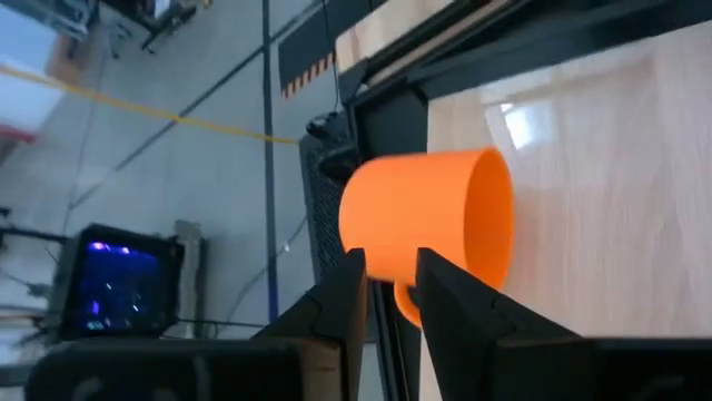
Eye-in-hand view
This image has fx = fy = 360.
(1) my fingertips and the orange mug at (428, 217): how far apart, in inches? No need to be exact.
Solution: 3
